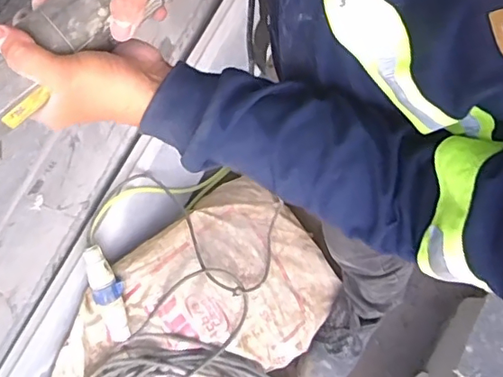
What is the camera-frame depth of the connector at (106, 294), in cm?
107.0
